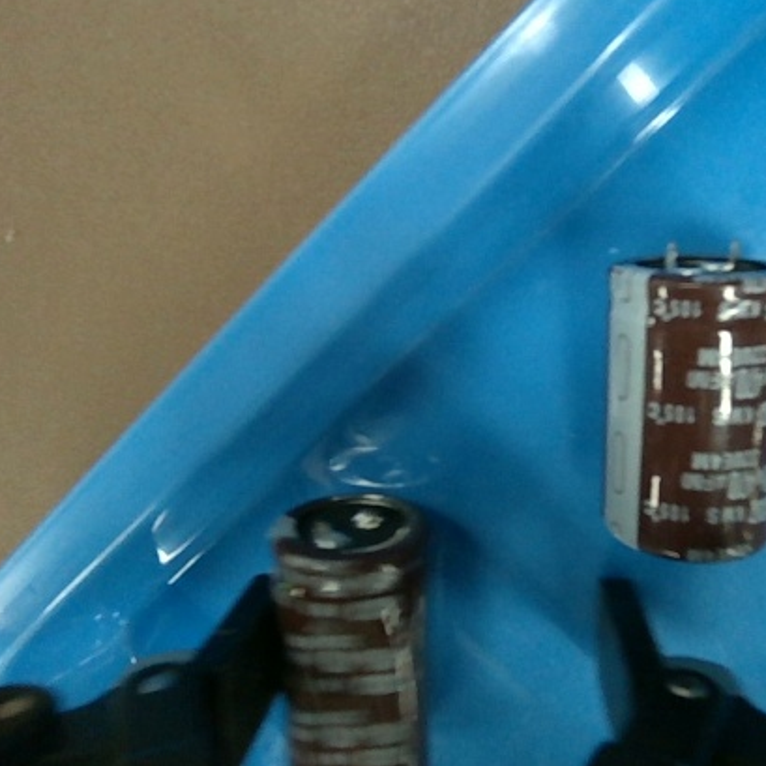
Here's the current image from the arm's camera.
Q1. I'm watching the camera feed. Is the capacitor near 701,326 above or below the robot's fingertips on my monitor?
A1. above

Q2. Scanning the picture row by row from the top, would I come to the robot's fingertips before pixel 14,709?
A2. yes

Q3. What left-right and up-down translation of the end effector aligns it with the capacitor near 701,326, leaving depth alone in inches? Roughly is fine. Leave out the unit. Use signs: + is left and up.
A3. (-2, 3)

